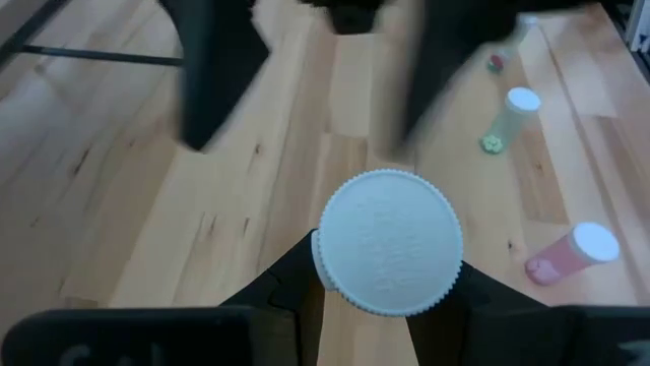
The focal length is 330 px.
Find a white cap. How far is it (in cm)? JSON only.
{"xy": [389, 242], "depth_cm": 6.2}
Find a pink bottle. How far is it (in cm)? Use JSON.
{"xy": [585, 248], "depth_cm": 20.2}
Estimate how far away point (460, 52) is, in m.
0.10
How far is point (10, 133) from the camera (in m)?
0.31
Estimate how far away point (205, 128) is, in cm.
11.7
